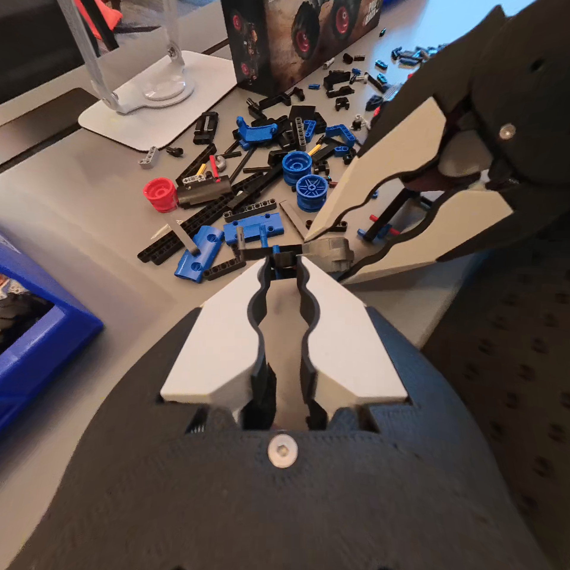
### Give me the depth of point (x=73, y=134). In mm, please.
about 331 mm

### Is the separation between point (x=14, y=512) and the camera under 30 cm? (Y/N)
Y

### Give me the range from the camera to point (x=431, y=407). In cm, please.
about 6.1 cm

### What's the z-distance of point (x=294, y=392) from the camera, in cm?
about 17.0 cm

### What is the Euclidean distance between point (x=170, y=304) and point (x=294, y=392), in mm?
about 128 mm

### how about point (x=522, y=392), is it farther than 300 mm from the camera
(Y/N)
N

